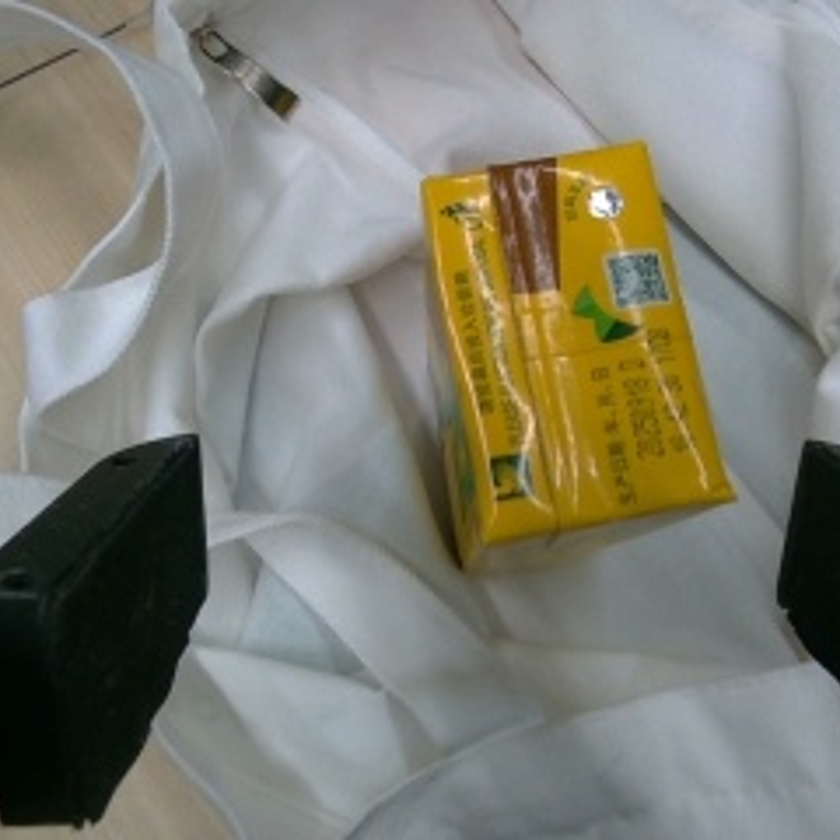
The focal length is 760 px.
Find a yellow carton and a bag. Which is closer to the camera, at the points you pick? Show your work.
Yellow carton: pixel (575, 428), depth: about 11.8 cm
Bag: pixel (582, 698), depth: about 17.3 cm
Comparison: 11.8 < 17.3
Closer to the camera: yellow carton
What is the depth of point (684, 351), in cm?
12.0
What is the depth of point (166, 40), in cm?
18.9
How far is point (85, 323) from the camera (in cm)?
17.5
